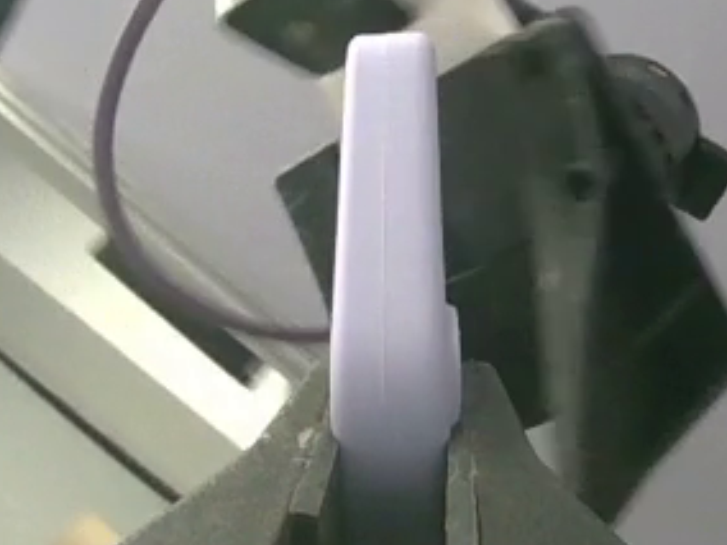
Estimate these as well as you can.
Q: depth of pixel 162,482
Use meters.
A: 3.600
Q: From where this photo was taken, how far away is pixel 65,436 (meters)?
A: 3.566
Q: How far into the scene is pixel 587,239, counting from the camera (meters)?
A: 0.255
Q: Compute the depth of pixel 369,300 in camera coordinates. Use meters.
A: 0.117
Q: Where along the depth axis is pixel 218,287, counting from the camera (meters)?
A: 0.955
